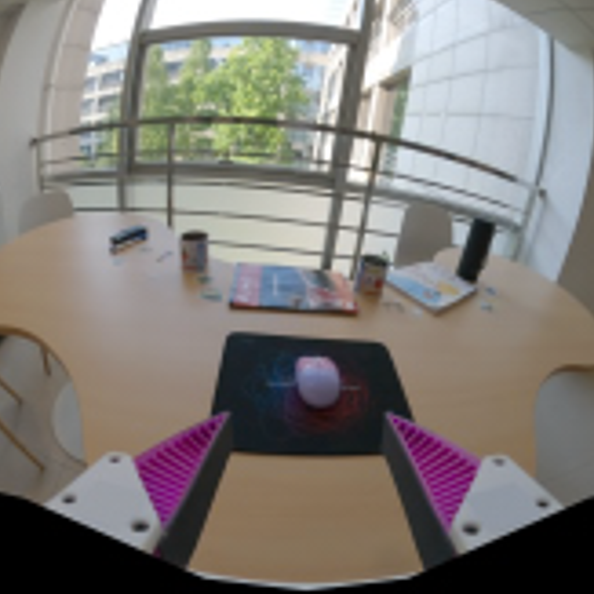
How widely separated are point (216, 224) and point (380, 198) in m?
1.11

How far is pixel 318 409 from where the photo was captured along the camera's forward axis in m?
0.44

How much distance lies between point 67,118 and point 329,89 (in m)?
2.02

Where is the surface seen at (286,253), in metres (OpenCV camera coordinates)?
(-0.077, -0.304, 2.204)

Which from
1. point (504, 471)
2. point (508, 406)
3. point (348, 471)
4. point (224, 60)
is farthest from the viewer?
point (224, 60)

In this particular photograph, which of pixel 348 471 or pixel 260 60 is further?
pixel 260 60

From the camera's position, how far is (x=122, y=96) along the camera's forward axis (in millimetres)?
1607

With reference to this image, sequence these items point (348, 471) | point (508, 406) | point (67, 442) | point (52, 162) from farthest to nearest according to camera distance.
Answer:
point (52, 162) > point (67, 442) > point (508, 406) > point (348, 471)

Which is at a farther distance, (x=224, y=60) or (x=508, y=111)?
(x=508, y=111)

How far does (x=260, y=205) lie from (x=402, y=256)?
975 millimetres

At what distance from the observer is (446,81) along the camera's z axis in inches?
123.31

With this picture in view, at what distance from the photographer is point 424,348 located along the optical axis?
604 millimetres

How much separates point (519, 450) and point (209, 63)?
7.639 ft

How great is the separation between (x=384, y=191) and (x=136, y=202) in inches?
68.35

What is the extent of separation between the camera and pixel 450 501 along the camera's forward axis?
7.5cm

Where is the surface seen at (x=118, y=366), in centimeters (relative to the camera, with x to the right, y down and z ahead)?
(-29.5, 11.2, 45.8)

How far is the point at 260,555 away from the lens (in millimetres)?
249

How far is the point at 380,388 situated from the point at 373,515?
22.6 cm

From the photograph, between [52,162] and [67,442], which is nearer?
[67,442]

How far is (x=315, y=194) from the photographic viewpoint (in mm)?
1987

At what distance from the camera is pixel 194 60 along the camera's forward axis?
5.142 ft

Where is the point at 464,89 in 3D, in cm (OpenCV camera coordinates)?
(195.4, -247.5, 275.9)

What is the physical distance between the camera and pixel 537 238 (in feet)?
6.21
